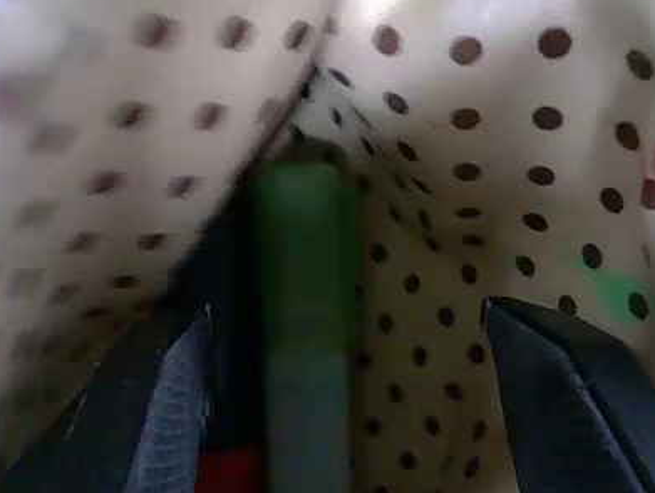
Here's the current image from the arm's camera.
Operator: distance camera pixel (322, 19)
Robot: 3.7 in
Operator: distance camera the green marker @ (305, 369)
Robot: 4.6 in
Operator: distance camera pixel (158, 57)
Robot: 2.8 in
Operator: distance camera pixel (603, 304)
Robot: 3.9 in
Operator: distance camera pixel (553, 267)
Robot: 4.3 in
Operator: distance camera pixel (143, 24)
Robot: 2.6 in
